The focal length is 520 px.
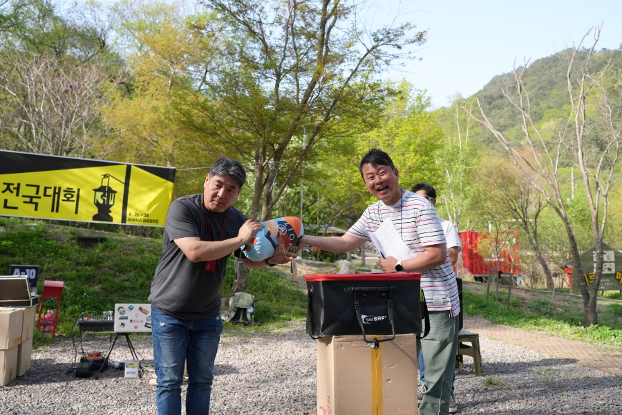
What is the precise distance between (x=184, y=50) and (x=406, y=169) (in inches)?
446

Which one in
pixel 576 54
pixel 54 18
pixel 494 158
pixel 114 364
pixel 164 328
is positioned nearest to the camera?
pixel 164 328

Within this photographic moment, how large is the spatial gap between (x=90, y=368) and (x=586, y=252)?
18.8 meters

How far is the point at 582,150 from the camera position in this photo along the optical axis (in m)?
12.0

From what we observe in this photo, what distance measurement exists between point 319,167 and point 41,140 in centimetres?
1415

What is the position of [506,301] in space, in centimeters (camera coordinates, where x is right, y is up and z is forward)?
(599, -286, 1585)

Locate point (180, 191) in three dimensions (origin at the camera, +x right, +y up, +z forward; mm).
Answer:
(-4567, 542, 18078)

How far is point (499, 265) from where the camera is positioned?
23.8 metres

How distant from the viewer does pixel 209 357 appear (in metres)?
2.98

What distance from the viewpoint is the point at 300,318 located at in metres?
11.3

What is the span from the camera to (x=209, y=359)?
2.98 metres

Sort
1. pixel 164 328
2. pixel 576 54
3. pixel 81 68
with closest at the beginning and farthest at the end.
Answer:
1. pixel 164 328
2. pixel 576 54
3. pixel 81 68

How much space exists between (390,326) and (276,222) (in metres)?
1.02

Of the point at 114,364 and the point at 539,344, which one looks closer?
the point at 114,364

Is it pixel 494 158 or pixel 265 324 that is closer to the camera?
pixel 265 324

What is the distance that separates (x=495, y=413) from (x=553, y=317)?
11.0 m

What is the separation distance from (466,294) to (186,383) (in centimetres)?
1230

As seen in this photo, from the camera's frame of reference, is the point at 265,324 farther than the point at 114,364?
Yes

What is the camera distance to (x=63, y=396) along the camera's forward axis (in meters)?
5.16

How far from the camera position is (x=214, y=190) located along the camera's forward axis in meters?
2.88

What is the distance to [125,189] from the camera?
31.3 feet

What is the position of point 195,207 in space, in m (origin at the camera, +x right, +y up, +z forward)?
(-0.65, 0.00, 2.91)

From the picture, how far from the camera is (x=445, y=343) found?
3.00 meters
